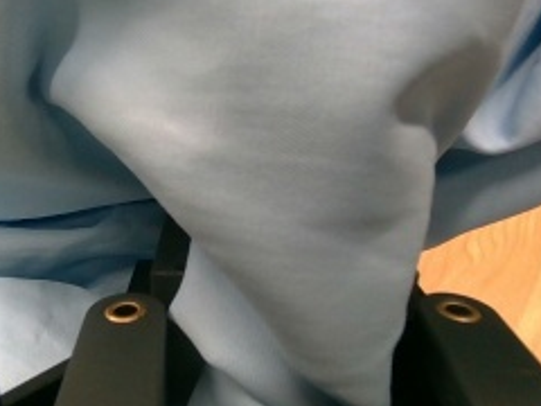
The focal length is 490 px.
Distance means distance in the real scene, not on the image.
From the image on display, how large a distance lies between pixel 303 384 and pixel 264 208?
0.027m

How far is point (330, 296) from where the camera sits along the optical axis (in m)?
0.066

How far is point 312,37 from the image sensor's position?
0.197ft

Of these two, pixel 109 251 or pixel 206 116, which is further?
pixel 109 251

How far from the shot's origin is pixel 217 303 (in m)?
0.075

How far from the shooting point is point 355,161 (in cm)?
6.2

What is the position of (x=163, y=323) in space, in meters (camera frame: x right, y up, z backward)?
(-0.016, -0.018, -0.072)

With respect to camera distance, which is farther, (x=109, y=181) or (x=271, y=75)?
(x=109, y=181)

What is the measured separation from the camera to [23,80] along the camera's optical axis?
7.0 cm

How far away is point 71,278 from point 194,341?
48mm

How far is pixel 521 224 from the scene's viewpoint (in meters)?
0.308

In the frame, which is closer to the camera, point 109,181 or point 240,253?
point 240,253

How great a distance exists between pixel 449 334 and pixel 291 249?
0.088 ft

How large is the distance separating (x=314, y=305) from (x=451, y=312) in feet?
0.087

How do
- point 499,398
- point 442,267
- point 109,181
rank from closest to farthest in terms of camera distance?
point 499,398 → point 109,181 → point 442,267

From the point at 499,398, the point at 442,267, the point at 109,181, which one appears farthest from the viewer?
the point at 442,267

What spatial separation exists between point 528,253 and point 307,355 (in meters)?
0.260

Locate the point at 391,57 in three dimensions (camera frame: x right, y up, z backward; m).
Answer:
(0.014, 0.017, -0.060)

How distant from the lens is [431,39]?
0.061 m

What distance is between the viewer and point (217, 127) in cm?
6.3

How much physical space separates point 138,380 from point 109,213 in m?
0.045

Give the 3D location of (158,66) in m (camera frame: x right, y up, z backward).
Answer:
(-0.015, 0.018, -0.065)

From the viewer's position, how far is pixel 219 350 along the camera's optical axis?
7.3cm
